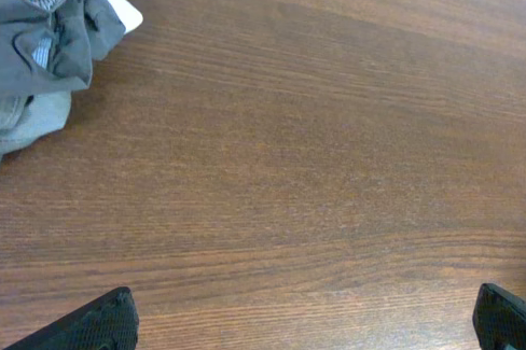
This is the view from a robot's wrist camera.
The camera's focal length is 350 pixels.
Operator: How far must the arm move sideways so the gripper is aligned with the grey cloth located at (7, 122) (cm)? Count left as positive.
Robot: +17.2
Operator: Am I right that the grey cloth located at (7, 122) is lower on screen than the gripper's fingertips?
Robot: no
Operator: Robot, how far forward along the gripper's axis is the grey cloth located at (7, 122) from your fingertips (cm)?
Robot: 12.2
